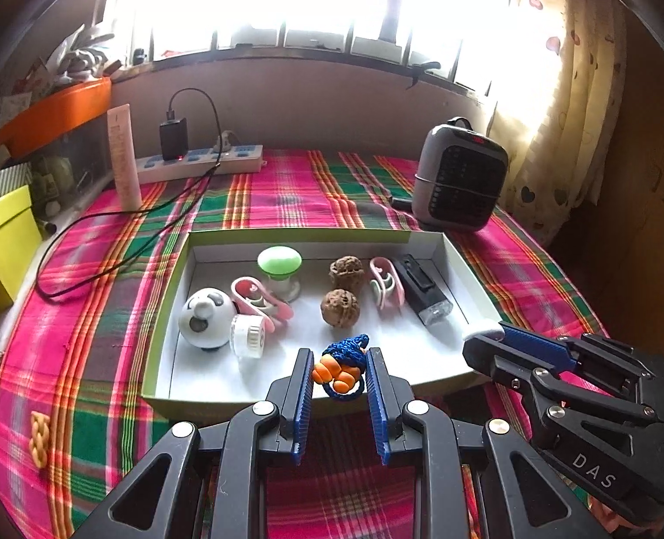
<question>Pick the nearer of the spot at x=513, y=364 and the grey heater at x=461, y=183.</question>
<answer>The closer one is the spot at x=513, y=364.</answer>
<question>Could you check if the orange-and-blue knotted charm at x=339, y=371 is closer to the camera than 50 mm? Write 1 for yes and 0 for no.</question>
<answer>0</answer>
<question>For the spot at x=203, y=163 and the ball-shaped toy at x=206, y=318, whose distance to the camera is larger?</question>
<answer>The spot at x=203, y=163 is more distant.</answer>
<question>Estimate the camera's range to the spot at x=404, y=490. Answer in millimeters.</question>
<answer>Its depth is about 113 mm.</answer>
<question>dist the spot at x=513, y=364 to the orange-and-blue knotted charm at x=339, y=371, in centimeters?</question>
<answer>I get 8.4 cm.</answer>
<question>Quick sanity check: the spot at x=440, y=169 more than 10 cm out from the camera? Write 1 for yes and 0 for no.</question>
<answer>1</answer>
